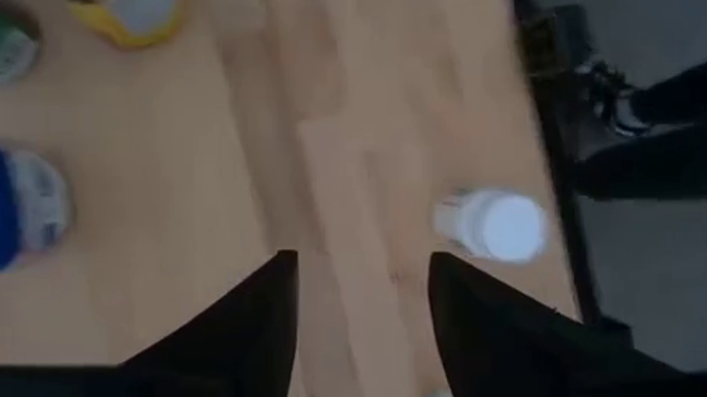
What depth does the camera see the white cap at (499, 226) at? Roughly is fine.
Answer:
Roughly 0.31 m.
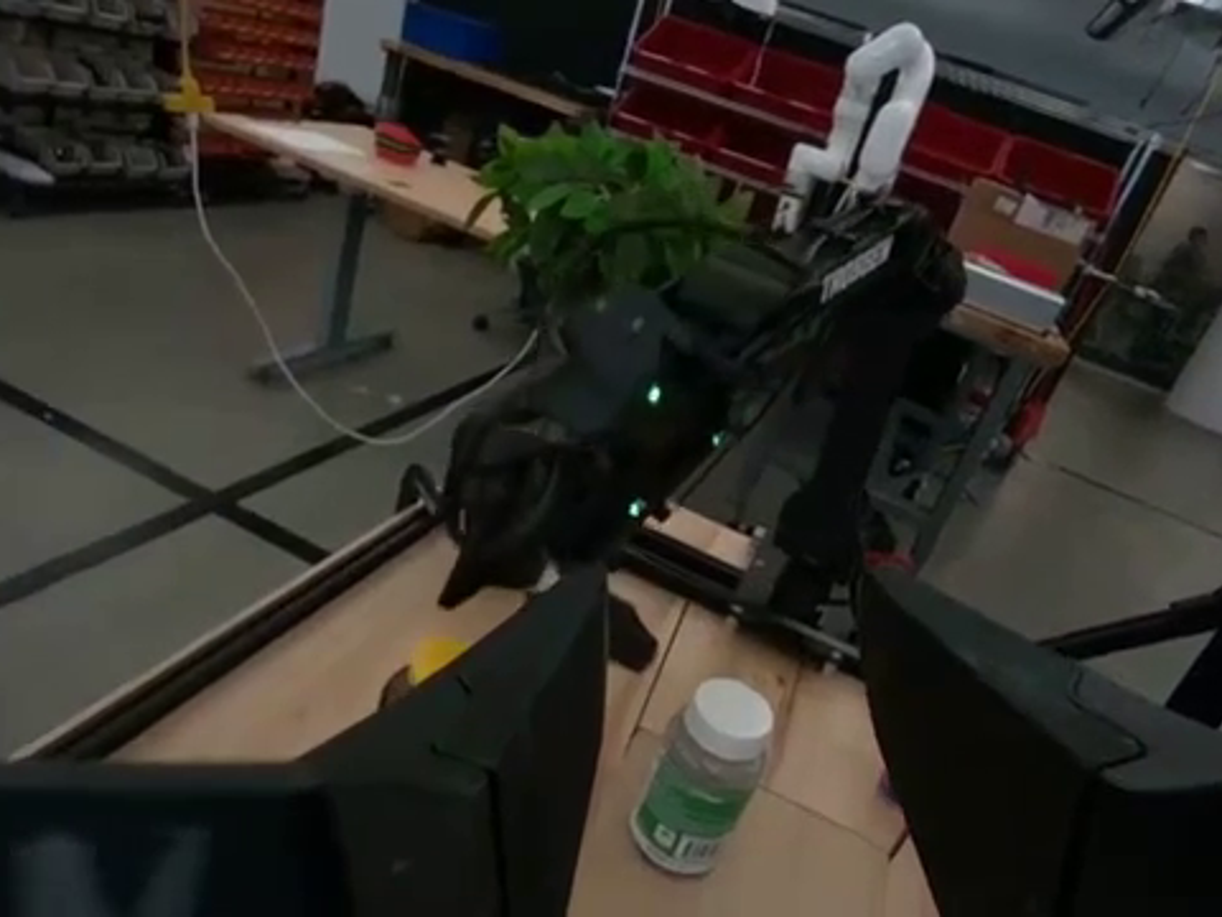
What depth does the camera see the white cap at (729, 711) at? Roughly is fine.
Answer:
Roughly 0.48 m.
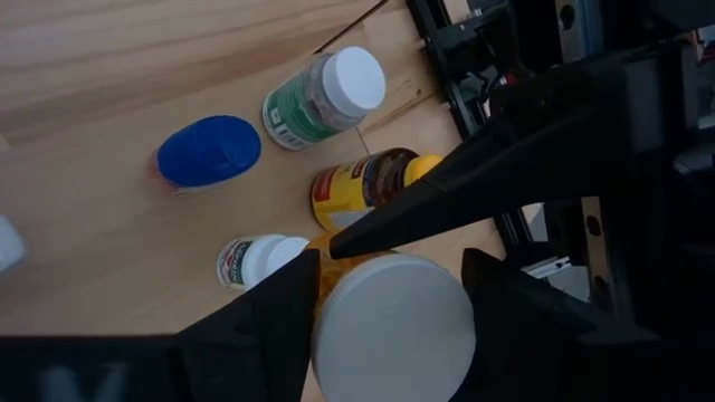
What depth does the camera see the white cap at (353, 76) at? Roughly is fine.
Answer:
Roughly 0.27 m.
